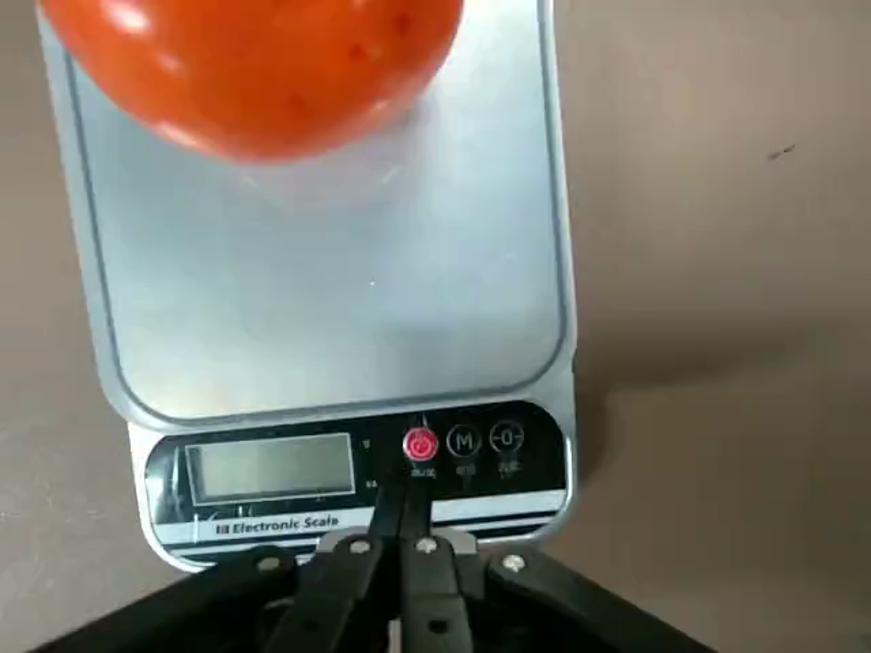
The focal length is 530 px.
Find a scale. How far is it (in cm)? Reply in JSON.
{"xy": [340, 301], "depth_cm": 15.8}
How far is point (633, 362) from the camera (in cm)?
19.9
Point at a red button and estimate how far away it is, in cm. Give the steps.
Location: (419, 445)
Endpoints: (403, 444), (437, 444)
Size in the image = 437 - 403 = 34 px
True size ≈ 1.2 cm
Distance = focal length * true size / size in the image = 530 * 1.2 / 34 = 18.7 cm
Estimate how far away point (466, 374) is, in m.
0.162
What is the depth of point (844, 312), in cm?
20.2
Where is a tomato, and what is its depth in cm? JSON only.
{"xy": [259, 68], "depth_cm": 9.5}
